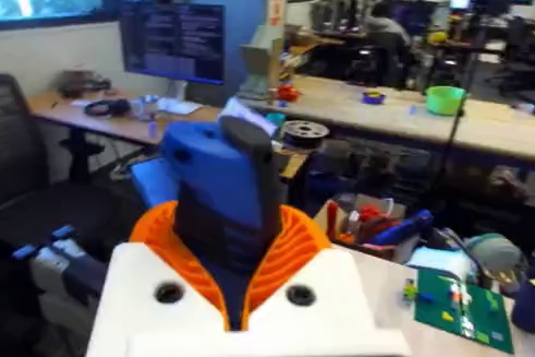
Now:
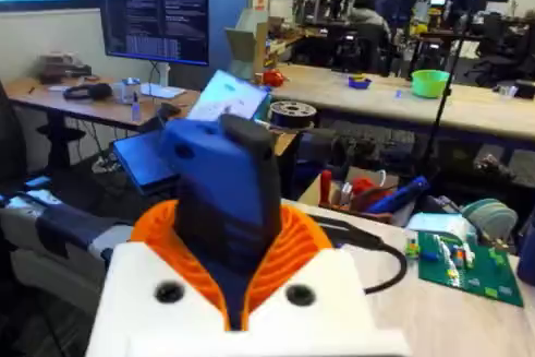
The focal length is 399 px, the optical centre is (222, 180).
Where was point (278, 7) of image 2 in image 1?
[295, 12]
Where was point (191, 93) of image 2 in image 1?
[206, 109]
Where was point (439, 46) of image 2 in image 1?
[455, 61]
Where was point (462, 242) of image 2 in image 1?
[460, 283]
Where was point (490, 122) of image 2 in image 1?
[504, 143]
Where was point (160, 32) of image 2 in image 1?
[177, 51]
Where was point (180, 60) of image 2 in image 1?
[196, 78]
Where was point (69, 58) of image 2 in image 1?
[89, 72]
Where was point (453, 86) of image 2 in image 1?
[469, 103]
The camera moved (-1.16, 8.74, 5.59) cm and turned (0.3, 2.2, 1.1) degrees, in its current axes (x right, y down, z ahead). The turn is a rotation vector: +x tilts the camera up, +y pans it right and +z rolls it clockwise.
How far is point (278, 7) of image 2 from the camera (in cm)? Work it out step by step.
Match in image 1: (295, 12)
Lens distortion: small
With the camera's turn undone = (295, 12) rotated by (-0.3, -2.2, -1.1) degrees = (276, 14)
Shift in y = 14 - 7 = 7 px, too small to triangulate
Depth by eye ≈ 548.9 cm
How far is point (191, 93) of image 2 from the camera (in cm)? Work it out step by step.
Match in image 1: (206, 109)
Lens distortion: small
With the camera's turn undone = (206, 109) rotated by (-0.3, -2.2, -1.1) degrees = (189, 111)
Shift in y = 111 - 93 = 18 px
Pixels from centre = 111 - 180 = -69 px
Depth = (focal length * move down - pixels from centre * move ahead) / shift = (399 * 8.74 - (-69) * 5.59) / 18 = (3487.26 - (-385.71)) / 18 = 3872.97 / 18 = 215.2 cm
